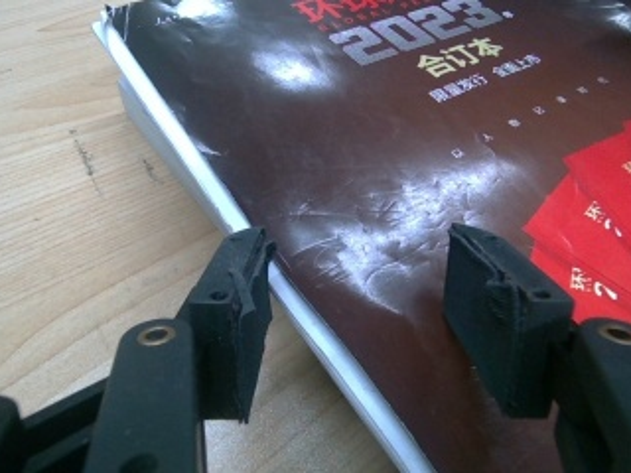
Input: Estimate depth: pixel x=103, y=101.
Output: 19.6 centimeters
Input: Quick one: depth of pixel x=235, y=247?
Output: 9.0 centimeters
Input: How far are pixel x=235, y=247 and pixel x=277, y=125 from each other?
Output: 5.6 centimeters
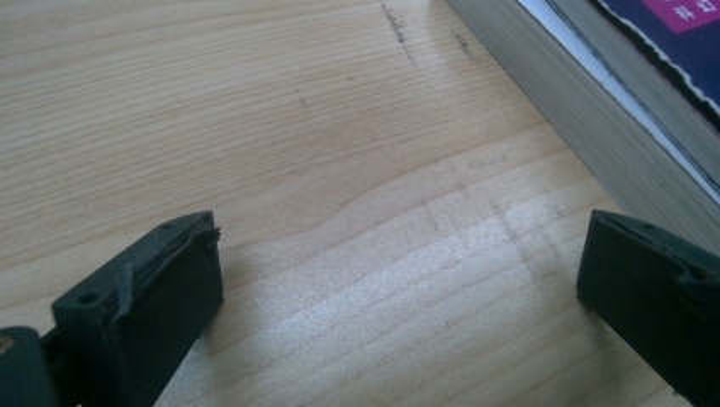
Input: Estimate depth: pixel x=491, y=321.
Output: 9.4 centimeters
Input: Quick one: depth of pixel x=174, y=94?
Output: 12.9 centimeters
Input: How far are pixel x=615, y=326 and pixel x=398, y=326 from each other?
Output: 4.7 centimeters
